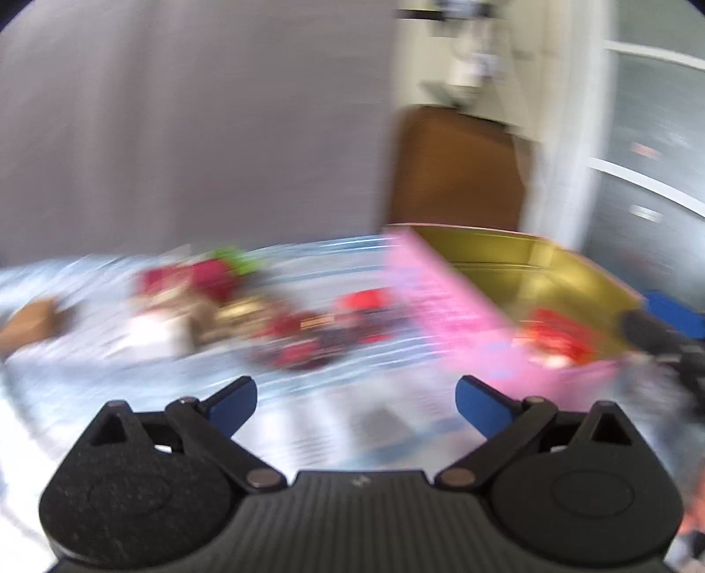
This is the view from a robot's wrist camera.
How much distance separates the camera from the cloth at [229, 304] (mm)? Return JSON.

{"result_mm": 279}

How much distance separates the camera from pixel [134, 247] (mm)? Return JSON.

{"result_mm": 393}

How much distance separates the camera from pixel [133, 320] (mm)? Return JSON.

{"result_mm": 236}

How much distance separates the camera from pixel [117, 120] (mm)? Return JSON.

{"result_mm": 294}

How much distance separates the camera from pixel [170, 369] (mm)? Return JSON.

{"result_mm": 229}

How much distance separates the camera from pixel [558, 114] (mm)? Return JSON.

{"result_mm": 519}

